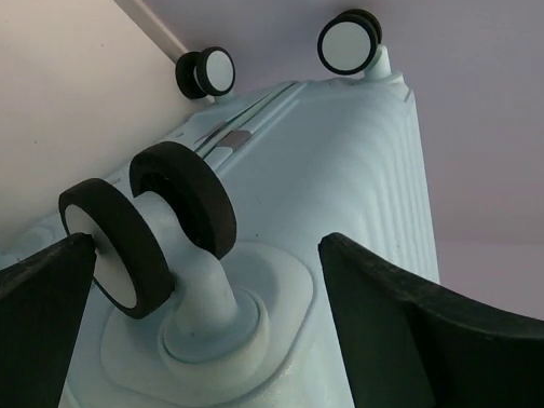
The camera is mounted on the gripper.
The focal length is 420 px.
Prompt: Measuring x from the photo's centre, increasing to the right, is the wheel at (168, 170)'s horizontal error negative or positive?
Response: negative

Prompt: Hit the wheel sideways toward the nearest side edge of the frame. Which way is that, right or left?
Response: left

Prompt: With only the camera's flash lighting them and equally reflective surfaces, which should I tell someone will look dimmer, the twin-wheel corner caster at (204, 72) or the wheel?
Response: the twin-wheel corner caster

